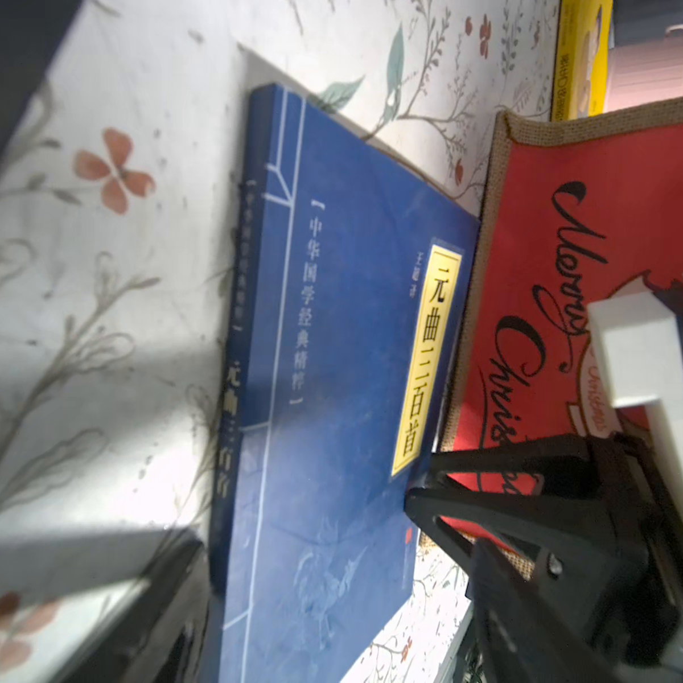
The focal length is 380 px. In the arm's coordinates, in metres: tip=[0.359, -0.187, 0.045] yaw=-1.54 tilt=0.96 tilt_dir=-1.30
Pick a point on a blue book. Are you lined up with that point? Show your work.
Blue book: pixel (357, 245)
Going straight down, the gripper lands at: (281, 525)
Error right in the image ≈ 0.036 m
Error up in the image ≈ 0.069 m
Image right, in the arm's axes = (cos(yaw), sin(yaw)) = (cos(-1.54), sin(-1.54)) = (0.031, -1.000)
Image up, in the arm's axes = (-sin(yaw), cos(yaw)) = (1.000, 0.031)
Move = error right * image right + error up * image up = 0.036 * (0.031, -1.000) + 0.069 * (1.000, 0.031) = (0.070, -0.034) m
Goal = tip + move = (0.359, -0.187) + (0.070, -0.034) = (0.429, -0.221) m
Distance to move = sqrt(0.070^2 + (-0.034)^2) = 0.078 m
Lined up (within 0.02 m)? 0.078 >= 0.02, so no
